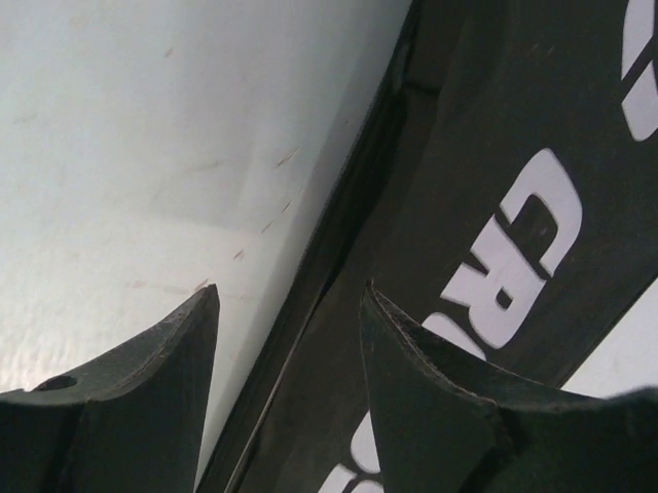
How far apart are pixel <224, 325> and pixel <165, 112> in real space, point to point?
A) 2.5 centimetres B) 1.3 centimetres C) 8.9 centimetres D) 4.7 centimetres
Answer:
C) 8.9 centimetres
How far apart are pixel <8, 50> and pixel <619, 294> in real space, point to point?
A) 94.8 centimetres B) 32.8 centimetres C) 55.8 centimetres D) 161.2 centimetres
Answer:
B) 32.8 centimetres
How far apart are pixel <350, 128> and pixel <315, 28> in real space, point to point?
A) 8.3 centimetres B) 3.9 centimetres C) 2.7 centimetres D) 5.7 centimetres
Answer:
B) 3.9 centimetres
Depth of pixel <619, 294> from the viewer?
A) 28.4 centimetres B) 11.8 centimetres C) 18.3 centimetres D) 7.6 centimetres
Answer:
A) 28.4 centimetres
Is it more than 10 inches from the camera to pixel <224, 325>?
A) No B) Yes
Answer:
A) No
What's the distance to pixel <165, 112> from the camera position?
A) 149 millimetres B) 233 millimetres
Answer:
A) 149 millimetres
